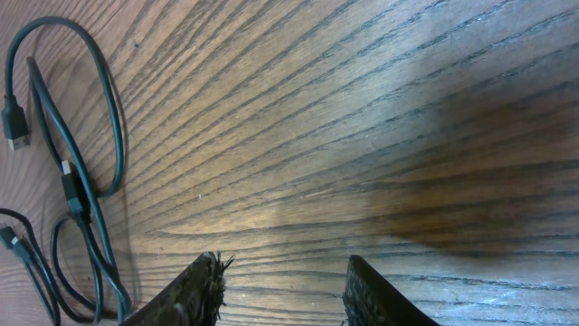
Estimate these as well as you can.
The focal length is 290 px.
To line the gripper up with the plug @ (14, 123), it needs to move 22.0cm left.
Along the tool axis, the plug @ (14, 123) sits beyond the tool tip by 15.2cm.
